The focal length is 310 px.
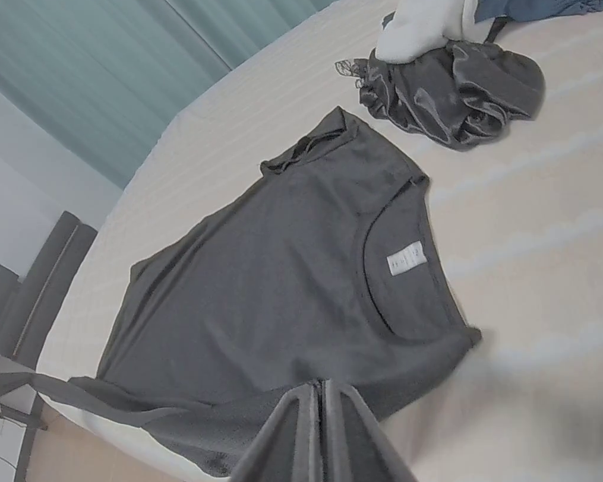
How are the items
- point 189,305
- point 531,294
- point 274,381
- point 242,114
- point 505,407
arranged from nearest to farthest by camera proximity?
point 505,407 → point 531,294 → point 274,381 → point 189,305 → point 242,114

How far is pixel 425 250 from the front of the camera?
0.791ft

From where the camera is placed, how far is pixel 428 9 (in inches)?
11.81

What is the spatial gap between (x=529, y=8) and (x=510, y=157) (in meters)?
0.269

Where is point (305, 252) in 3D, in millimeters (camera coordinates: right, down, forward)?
(4, 12, 324)

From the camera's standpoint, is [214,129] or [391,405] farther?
[214,129]

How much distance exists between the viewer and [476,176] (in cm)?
25.0

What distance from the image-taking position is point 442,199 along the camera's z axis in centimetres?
26.1

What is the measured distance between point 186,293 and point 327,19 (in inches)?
39.93

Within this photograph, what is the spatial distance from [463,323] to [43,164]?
288.5cm

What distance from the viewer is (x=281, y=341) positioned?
279 millimetres

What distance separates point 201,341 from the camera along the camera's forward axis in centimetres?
35.1

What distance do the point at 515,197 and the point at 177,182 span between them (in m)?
0.787

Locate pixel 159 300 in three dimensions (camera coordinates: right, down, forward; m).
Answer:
(-0.228, 0.096, 0.468)

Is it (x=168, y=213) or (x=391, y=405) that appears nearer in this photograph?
(x=391, y=405)

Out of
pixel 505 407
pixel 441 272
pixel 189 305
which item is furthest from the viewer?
pixel 189 305

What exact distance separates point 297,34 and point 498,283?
1201 mm

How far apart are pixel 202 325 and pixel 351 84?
452mm

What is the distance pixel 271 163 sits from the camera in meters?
0.452

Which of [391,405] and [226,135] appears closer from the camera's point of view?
[391,405]

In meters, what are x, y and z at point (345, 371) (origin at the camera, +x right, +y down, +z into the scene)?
(0.033, 0.098, 0.221)

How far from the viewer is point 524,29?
0.303 m

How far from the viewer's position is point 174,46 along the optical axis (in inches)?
59.83
